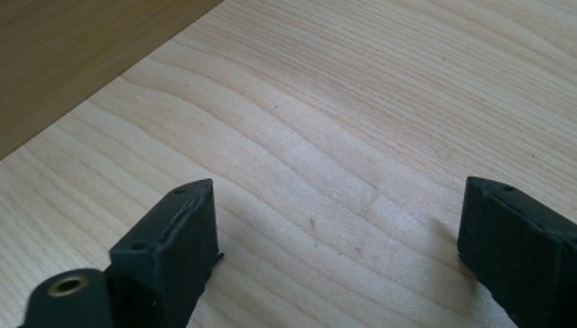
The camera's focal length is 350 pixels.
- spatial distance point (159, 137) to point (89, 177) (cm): 3
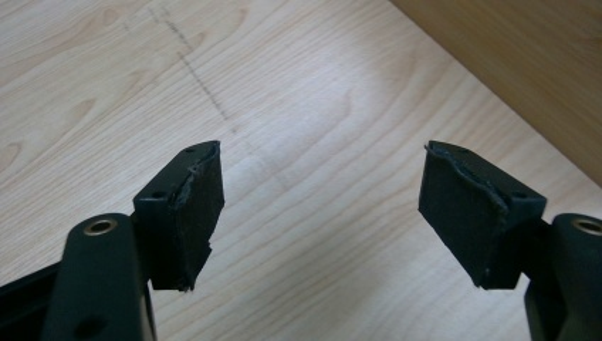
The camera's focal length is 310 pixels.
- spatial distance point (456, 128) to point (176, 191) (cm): 16
